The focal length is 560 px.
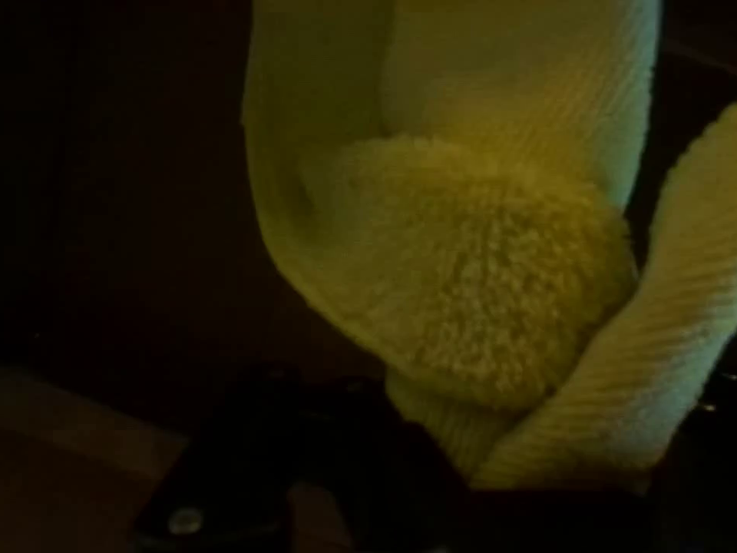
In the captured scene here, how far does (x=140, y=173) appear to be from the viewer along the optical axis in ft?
1.202

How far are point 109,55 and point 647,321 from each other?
14.01 inches

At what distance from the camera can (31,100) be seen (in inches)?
12.75

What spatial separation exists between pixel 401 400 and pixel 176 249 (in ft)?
1.005

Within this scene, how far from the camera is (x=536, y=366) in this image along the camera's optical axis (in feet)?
0.304

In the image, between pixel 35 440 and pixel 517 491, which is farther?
pixel 35 440

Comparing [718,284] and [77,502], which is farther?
[77,502]

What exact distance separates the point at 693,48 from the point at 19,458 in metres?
0.426

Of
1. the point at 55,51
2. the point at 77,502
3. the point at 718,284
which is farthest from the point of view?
the point at 55,51

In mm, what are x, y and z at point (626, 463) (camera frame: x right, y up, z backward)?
(40, -29, -89)

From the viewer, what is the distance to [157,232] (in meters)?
0.379

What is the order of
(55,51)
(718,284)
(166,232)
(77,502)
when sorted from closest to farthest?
(718,284) → (77,502) → (55,51) → (166,232)

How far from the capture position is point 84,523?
28.4cm

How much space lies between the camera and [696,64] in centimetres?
31.1

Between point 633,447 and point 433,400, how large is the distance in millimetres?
33

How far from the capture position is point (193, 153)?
14.02 inches

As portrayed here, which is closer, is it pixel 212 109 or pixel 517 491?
pixel 517 491

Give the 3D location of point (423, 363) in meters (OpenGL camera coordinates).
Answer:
(0.010, -0.015, -0.100)

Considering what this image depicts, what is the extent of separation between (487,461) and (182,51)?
0.320 meters

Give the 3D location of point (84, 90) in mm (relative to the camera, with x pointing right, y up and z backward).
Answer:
(-179, 118, -350)

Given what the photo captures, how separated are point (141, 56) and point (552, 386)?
0.334m

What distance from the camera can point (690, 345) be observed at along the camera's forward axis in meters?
0.080

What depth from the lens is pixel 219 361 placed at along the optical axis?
1.329 ft
